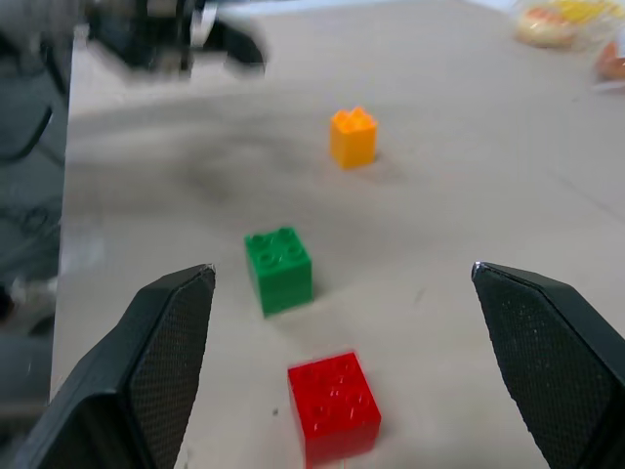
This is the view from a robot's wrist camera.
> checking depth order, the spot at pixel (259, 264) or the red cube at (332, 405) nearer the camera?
The red cube at (332, 405)
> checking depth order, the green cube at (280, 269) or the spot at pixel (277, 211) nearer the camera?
The green cube at (280, 269)
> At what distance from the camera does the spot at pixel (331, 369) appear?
15.3 cm
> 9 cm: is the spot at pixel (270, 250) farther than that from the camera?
Yes
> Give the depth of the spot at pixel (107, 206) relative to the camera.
30.2 cm
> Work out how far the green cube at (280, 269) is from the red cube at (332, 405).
7.4 cm
